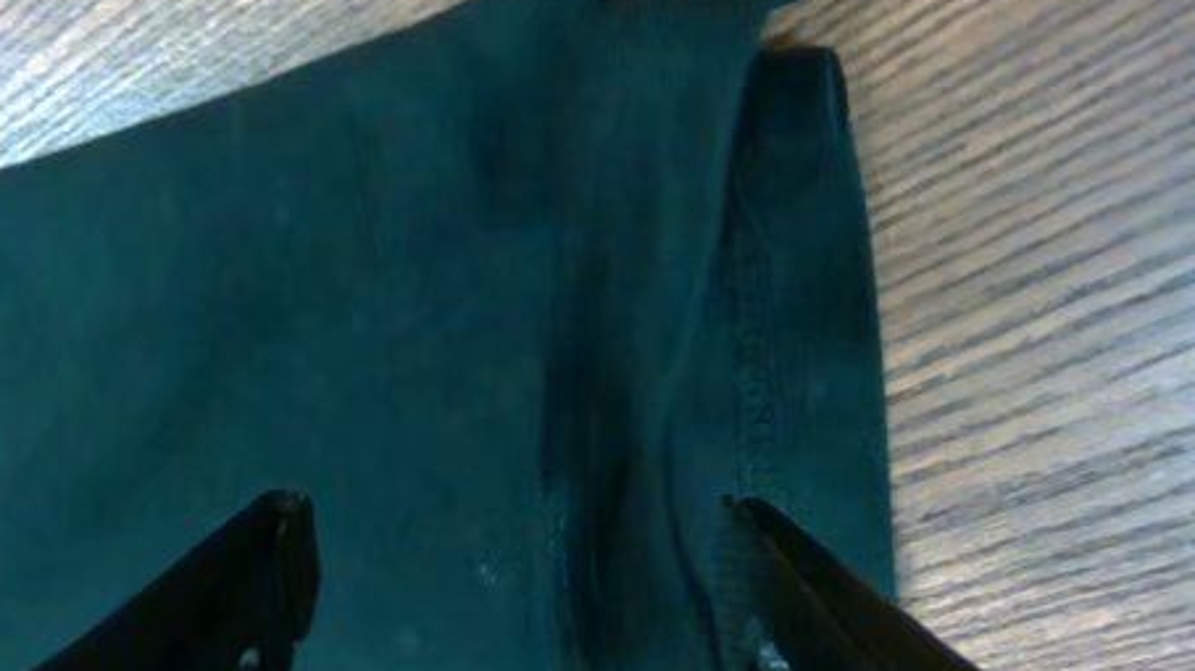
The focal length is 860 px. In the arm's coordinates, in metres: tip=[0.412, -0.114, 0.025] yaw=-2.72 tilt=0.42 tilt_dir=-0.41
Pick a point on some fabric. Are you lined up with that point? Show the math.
Fabric: pixel (448, 288)
Where the gripper would land: (580, 425)
Offset right in the image: about -0.021 m
Offset up in the image: about 0.019 m
Image right, in the arm's axes = (cos(yaw), sin(yaw)) = (cos(-2.72), sin(-2.72)) = (-0.912, -0.409)
Image up, in the arm's axes = (-sin(yaw), cos(yaw)) = (0.409, -0.912)
Move = offset right * image right + offset up * image up = -0.021 * (-0.912, -0.409) + 0.019 * (0.409, -0.912) = (0.027, -0.009) m
Goal = tip + move = (0.412, -0.114) + (0.027, -0.009) = (0.439, -0.123) m
Length of the move = sqrt(0.027^2 + (-0.009)^2) = 0.028 m
Lined up (within 0.02 m)? 0.028 >= 0.02, so no
